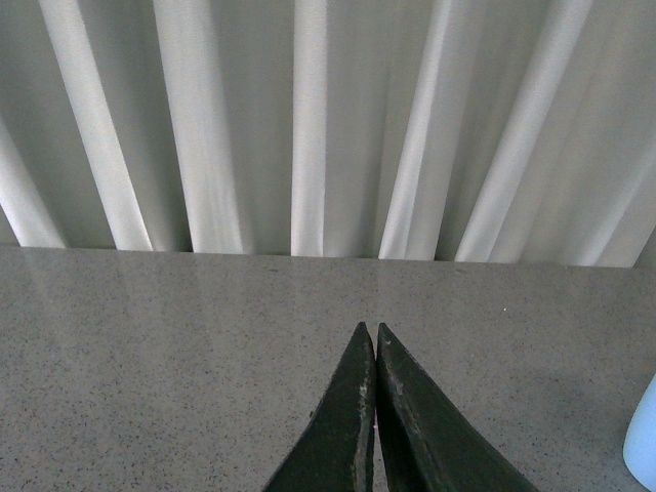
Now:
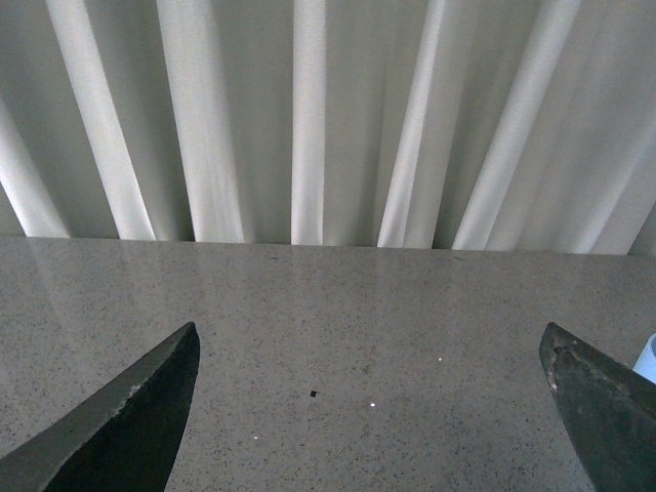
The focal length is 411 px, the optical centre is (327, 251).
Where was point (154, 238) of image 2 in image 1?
[151, 248]
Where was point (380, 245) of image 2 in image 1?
[382, 257]
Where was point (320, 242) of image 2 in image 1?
[320, 253]
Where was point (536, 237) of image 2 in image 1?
[540, 249]
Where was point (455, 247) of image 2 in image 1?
[458, 259]
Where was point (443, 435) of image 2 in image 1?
hidden
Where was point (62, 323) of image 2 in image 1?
[54, 338]
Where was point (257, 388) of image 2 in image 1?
[255, 409]
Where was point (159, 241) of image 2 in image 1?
[156, 252]
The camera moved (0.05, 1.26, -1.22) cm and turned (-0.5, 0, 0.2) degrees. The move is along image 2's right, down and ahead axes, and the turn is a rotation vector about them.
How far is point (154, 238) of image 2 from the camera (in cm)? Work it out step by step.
Same point in image 1: (151, 248)
Lens distortion: small
With the camera's turn undone = (151, 248) rotated by (0.5, 0, -0.2) degrees = (151, 245)
Disparity in y = 245 - 238 = 7 px, too small to triangulate
Depth ~ 64.8 cm
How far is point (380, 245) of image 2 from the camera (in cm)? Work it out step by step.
Same point in image 1: (382, 257)
Lens distortion: small
With the camera's turn undone = (382, 257) rotated by (0.5, 0, -0.2) degrees = (382, 253)
Disparity in y = 253 - 245 = 8 px, too small to triangulate
Depth ~ 66.2 cm
